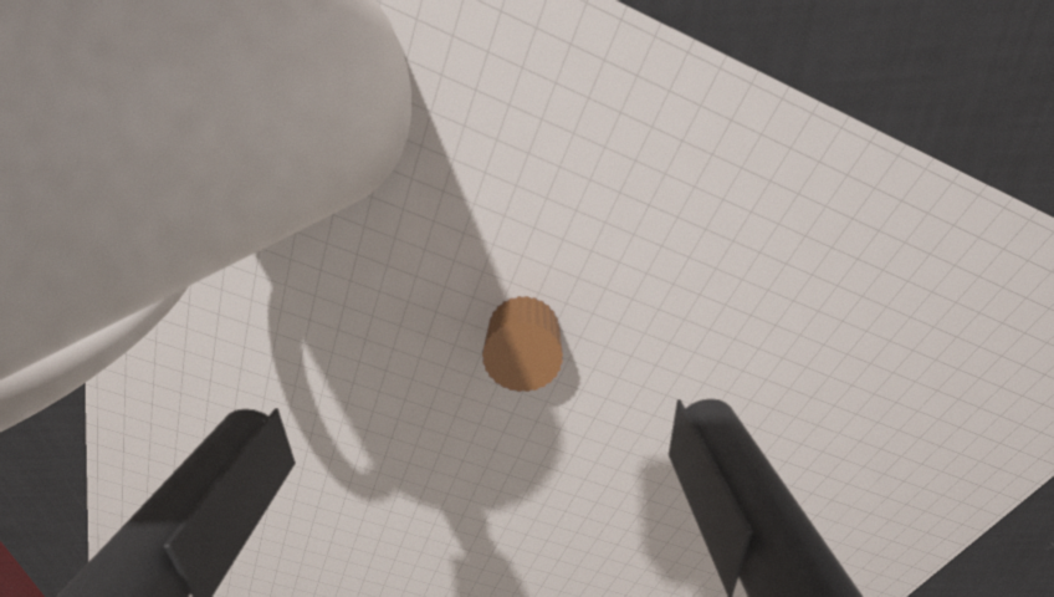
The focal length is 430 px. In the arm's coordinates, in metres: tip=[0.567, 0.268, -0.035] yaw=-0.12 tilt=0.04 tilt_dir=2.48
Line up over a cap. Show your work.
Cap: pixel (522, 345)
Where the gripper would land: (495, 346)
Gap right in the picture ~ 0.008 m
Gap up in the picture ~ 0.000 m
Picture right, in the arm's axes = (cos(yaw), sin(yaw)) = (cos(-0.12), sin(-0.12)) = (0.993, -0.120)
Picture up, in the arm's axes = (-sin(yaw), cos(yaw)) = (0.120, 0.993)
Move = gap right * picture right + gap up * picture up = 0.008 * (0.993, -0.120) + 0.000 * (0.120, 0.993) = (0.008, -0.001) m
New position = tip + move = (0.567, 0.268) + (0.008, -0.001) = (0.575, 0.267) m
Length of the move = sqrt(0.008**2 + (-0.001)**2) = 0.008 m
Lined up before moving (within 0.02 m)? 0.008 < 0.02, so yes
